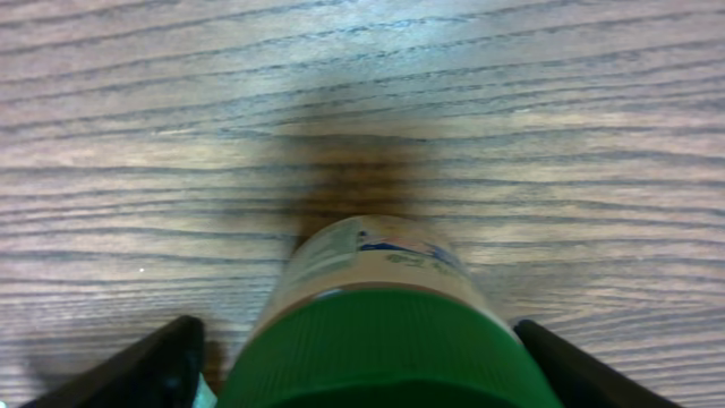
| the spot at pixel (488,164) distance from viewpoint (millimetres) | 123 |
| the spot at pixel (299,37) depth value (millimetres) | 116 |
| the spot at pixel (321,67) depth estimate (millimetres) | 117 |
| depth reading for the spot at pixel (249,314) (millimetres) | 135 |
